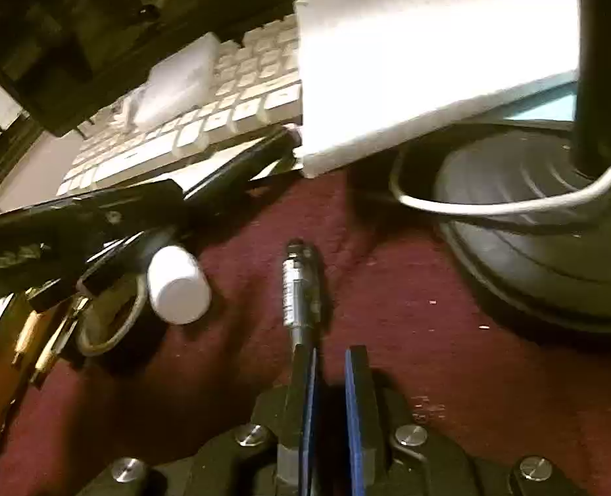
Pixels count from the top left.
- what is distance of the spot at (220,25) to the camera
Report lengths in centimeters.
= 29.0
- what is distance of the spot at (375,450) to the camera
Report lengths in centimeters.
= 7.3
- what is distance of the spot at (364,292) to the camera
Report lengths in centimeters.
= 14.8
